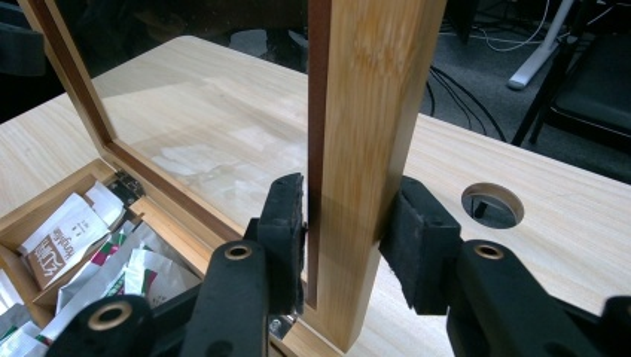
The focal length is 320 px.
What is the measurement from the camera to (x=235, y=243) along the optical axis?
0.072 m

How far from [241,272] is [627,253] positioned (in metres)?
0.308

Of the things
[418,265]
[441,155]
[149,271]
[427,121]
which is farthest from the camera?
[427,121]

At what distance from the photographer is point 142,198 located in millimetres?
214

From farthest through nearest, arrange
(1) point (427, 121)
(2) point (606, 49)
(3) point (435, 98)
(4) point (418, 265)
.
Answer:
1. (3) point (435, 98)
2. (2) point (606, 49)
3. (1) point (427, 121)
4. (4) point (418, 265)

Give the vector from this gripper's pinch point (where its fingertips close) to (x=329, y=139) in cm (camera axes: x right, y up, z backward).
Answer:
(-0.5, 1.6, 3.6)

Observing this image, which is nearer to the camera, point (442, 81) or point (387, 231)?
point (387, 231)

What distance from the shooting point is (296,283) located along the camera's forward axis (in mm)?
77

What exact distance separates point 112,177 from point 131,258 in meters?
0.088

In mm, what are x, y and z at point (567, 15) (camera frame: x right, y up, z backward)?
(1152, 741, -1463)

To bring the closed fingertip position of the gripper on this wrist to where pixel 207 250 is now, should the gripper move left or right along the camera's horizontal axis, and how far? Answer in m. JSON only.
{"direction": "left", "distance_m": 0.070}

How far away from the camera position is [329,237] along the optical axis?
0.094 meters

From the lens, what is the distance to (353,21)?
61 millimetres

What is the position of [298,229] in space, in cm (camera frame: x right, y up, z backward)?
(-0.4, -1.3, -8.2)

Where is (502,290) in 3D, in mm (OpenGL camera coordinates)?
(34, -20, -58)

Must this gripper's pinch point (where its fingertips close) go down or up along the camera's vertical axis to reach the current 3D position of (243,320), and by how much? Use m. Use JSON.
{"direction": "down", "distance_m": 0.016}

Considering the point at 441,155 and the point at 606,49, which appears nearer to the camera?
the point at 441,155

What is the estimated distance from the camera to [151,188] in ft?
0.688

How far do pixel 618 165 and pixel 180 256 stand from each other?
140.1 cm

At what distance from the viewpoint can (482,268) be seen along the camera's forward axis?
0.208ft

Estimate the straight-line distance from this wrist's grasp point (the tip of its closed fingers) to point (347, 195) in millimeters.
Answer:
30

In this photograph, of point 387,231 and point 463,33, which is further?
point 463,33

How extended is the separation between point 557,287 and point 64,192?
1.171 feet

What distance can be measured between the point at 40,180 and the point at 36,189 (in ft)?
0.042

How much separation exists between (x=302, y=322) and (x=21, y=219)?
0.202m

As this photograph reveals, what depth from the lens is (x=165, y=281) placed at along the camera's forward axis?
180 millimetres

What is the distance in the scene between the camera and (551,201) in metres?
0.278
